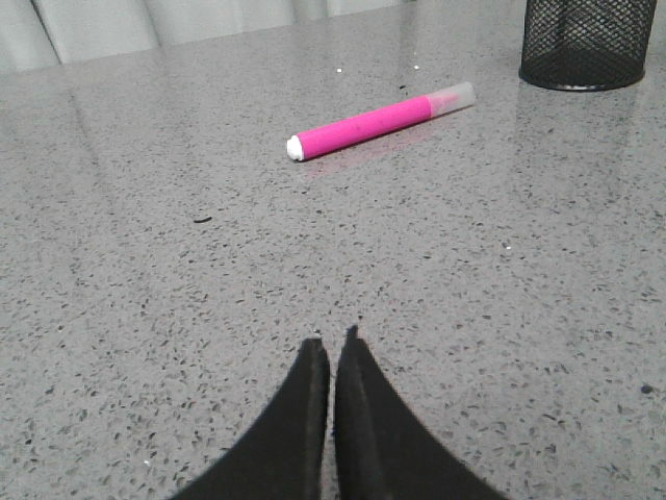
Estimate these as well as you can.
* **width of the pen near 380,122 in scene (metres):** 0.016
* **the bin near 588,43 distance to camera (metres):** 0.332
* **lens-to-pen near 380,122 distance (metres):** 0.318
